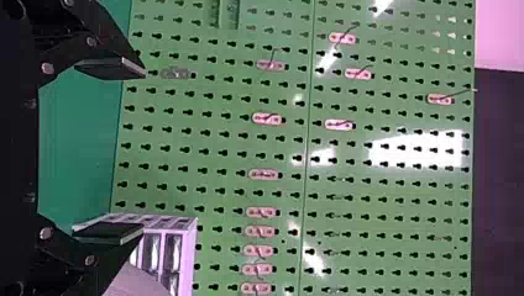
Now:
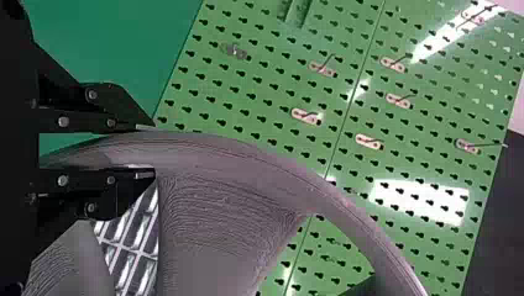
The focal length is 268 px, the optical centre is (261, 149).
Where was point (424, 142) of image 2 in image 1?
[395, 107]
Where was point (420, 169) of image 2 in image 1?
[399, 136]
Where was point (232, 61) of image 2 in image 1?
[178, 83]
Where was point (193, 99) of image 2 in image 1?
[149, 134]
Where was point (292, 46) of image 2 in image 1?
[234, 50]
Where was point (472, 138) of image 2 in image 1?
[443, 89]
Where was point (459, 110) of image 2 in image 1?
[421, 64]
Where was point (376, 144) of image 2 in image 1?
[348, 125]
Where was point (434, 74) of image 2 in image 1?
[387, 35]
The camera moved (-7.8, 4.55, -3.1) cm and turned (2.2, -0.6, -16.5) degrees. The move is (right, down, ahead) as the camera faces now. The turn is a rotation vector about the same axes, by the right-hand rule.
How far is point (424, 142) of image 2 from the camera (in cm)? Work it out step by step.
In image 1: (395, 107)
Lens distortion: small
Without the rotation = (395, 107) rotated by (-2.2, 0.6, 16.5) degrees = (403, 157)
Shift in x = 403 − 424 = -21 px
Pixels from centre = 403 − 261 = 142 px
Depth = (focal length × move right − pixels from centre × move ahead) / shift = (268 × (-7.8) − 142 × (-3.1)) / (-21) = (-2090.4 − (-440.2)) / (-21) = -1650.2 / (-21) = 78.6 cm
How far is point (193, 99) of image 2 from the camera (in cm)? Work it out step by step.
In image 1: (149, 134)
Lens distortion: small
Without the rotation = (149, 134) rotated by (-2.2, 0.6, 16.5) degrees = (160, 114)
Shift in x = 160 − 193 = -33 px
Pixels from centre = 160 − 261 = -101 px
Depth = (focal length × move right − pixels from centre × move ahead) / shift = (268 × (-7.8) − (-101) × (-3.1)) / (-33) = (-2090.4 − 313.1) / (-33) = -2403.5 / (-33) = 72.8 cm
